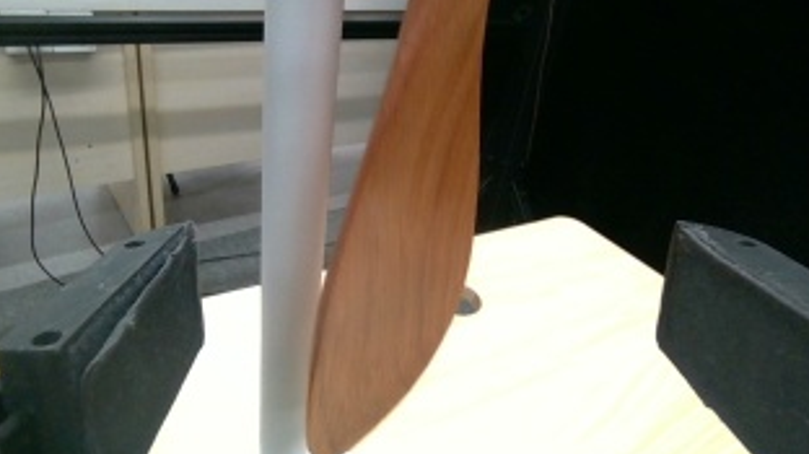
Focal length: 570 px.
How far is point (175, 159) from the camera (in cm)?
145.6
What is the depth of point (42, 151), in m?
1.260
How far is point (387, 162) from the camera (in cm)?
11.8
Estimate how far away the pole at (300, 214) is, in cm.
16.3
